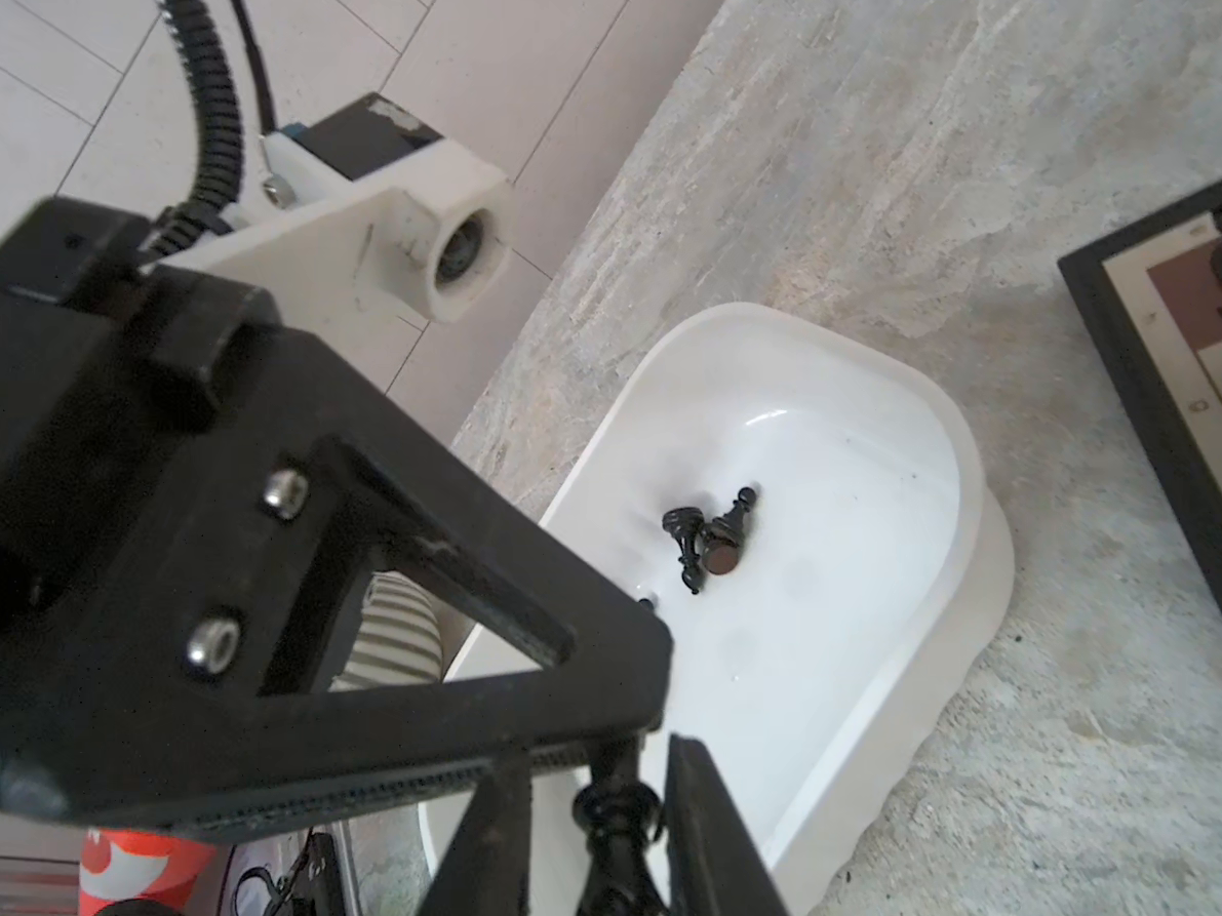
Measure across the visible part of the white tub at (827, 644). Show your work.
Actual size ≈ 16.5 cm
Opposite edges: (577, 463), (945, 701)
Size in the image = √((945 − 577)² + (701 − 463)²) = 438 px
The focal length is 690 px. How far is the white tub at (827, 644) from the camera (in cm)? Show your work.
Distance = focal length × actual size ÷ size in the image = 690 × 16.5 ÷ 438 = 26.0 cm
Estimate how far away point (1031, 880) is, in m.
0.193
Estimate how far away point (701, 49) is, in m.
0.536
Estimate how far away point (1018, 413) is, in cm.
24.8
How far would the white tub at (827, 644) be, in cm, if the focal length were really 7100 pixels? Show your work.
Distance = focal length × actual size ÷ size in the image = 7100 × 16.5 ÷ 438 = 267.5 cm
